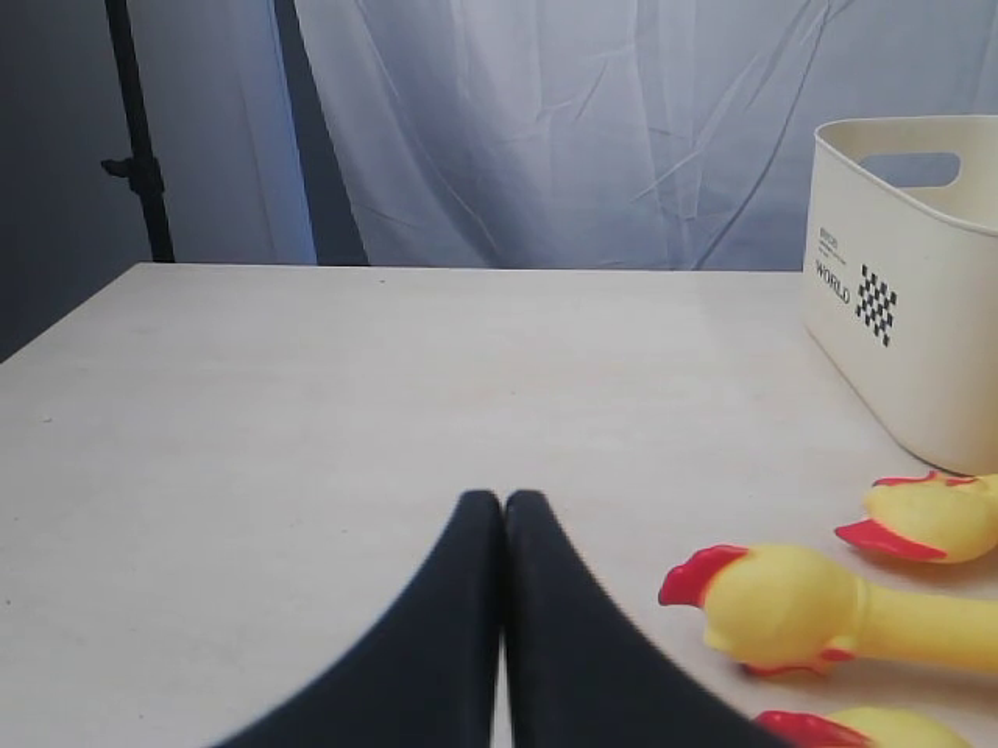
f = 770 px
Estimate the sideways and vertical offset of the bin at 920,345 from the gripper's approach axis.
Right 222 millimeters / down 75 millimeters.
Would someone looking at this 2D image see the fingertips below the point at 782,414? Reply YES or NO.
YES.
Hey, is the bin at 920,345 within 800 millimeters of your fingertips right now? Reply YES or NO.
YES.
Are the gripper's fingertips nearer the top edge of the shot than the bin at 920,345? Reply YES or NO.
NO.
